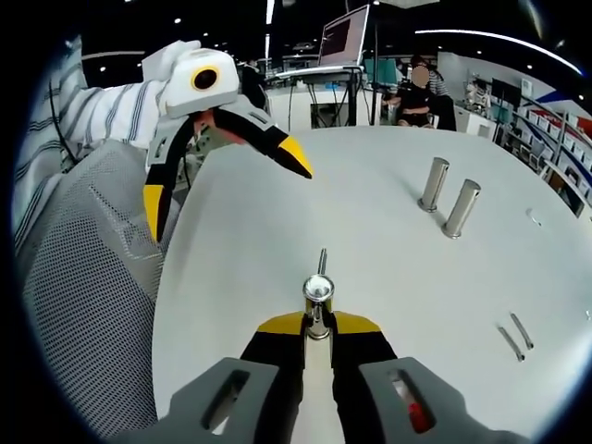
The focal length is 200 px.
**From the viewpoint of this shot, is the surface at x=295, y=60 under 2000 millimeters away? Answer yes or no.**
No

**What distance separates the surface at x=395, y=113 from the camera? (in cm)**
Around 182.8 centimeters

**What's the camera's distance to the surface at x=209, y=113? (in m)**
Around 0.181 meters

